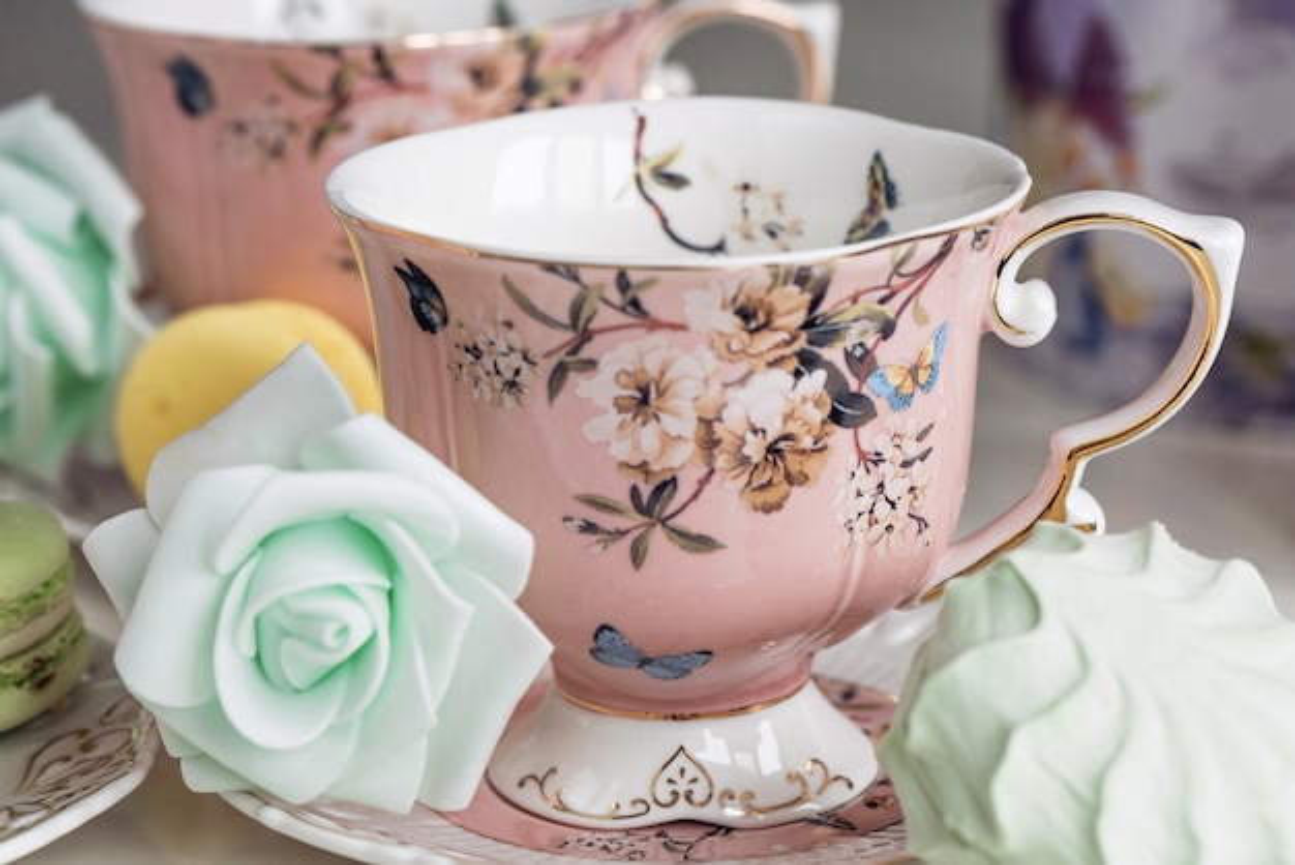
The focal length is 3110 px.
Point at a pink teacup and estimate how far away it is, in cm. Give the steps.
Position in the image: (725, 408)
Edges: (526, 806), (867, 116)
Size in pixels = √((867 - 526)² + (806 - 116)²) = 770 px
Real size ≈ 9.9 cm
Distance = focal length × real size / size in pixels = 3110 × 9.9 / 770 = 40.0 cm
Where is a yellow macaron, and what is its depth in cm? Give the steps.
Position in the image: (224, 371)
Edges: (116, 408), (344, 327)
Size in pixels = √((344 - 116)² + (408 - 327)²) = 242 px
Real size ≈ 3.9 cm
Distance = focal length × real size / size in pixels = 3110 × 3.9 / 242 = 50.1 cm
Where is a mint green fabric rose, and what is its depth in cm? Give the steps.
Position in the image: (321, 605)
Edges: (160, 456), (487, 762)
Size in pixels = √((487 - 160)² + (762 - 456)²) = 448 px
Real size ≈ 5.4 cm
Distance = focal length × real size / size in pixels = 3110 × 5.4 / 448 = 37.5 cm
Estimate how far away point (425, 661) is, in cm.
37.9
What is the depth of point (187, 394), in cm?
50.0
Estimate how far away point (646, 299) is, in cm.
37.7
